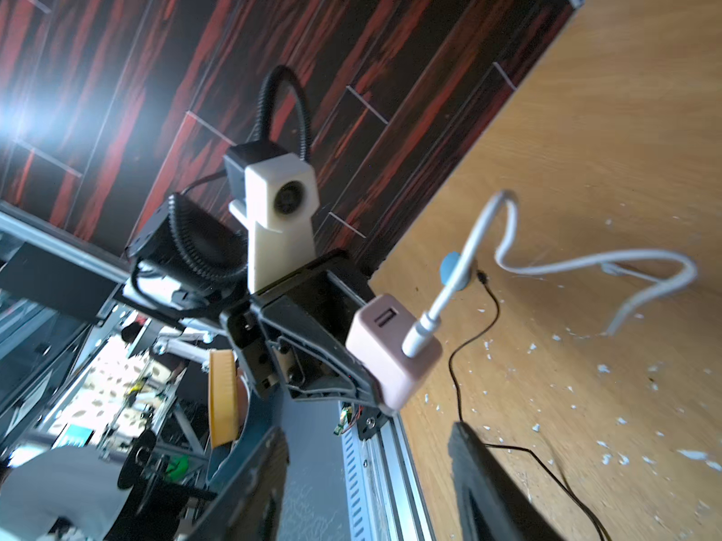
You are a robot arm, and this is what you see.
Input: How far are the surface at column 657, row 449 and the surface at column 451, row 400 from each other?
Output: distance from the surface at column 657, row 449 to the surface at column 451, row 400 is roughly 7.6 inches
Input: Could you estimate how far the surface at column 632, row 394 is from the camera?
Output: The estimated depth of the surface at column 632, row 394 from the camera is 9.7 inches.
Input: Tell me how far it is between the surface at column 155, row 181 and the surface at column 632, row 394.
Output: The segment joining the surface at column 155, row 181 and the surface at column 632, row 394 has a length of 31.4 inches.
Input: Tell me the distance between the surface at column 628, row 427 and the surface at column 675, row 23.
Output: The distance of the surface at column 628, row 427 from the surface at column 675, row 23 is about 18.3 inches.
Input: distance camera the surface at column 675, row 23
Output: Seen from the camera, the surface at column 675, row 23 lies at a depth of 14.8 inches.
Input: Estimate the distance between the camera and the surface at column 155, row 181.
Output: Along the camera's viewing axis, the surface at column 155, row 181 is 24.7 inches out.
Input: Depth estimate for the surface at column 424, row 157, please.
Output: The estimated depth of the surface at column 424, row 157 from the camera is 27.7 inches.
